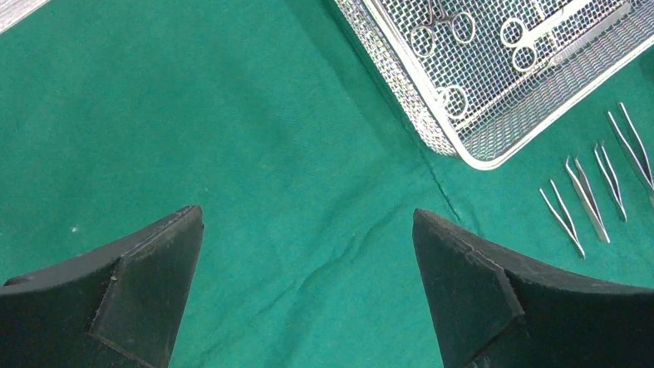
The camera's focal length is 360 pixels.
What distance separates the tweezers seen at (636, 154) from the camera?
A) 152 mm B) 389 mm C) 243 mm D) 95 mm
B)
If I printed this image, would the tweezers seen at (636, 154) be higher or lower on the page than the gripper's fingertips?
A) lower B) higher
B)
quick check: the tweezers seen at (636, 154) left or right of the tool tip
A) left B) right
B)
